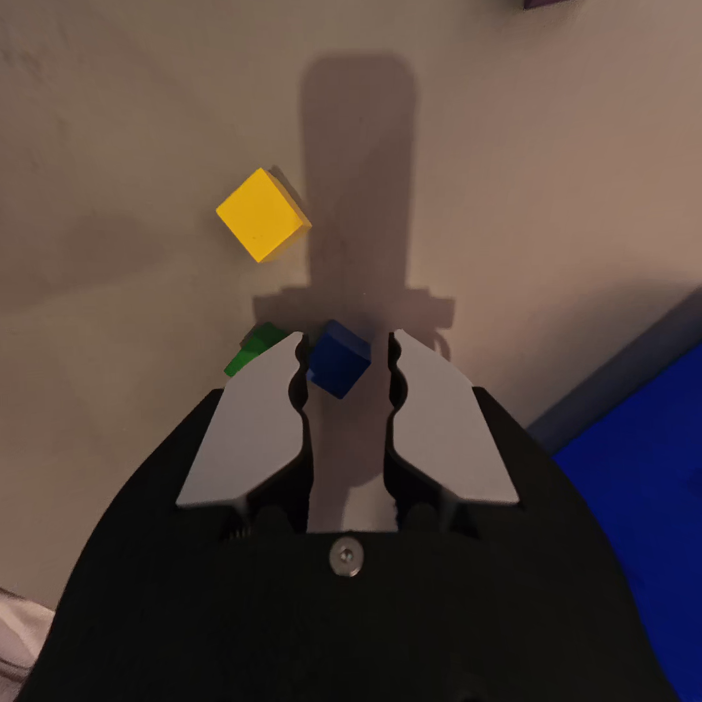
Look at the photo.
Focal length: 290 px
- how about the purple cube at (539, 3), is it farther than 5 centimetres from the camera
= Yep.
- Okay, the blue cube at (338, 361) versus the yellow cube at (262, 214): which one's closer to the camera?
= yellow cube
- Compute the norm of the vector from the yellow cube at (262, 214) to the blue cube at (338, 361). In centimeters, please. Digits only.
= 6.9
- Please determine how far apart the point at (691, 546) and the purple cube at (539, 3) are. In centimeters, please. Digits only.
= 20.5
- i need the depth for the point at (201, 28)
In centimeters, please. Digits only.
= 11.6
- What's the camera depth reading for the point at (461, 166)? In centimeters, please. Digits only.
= 12.9
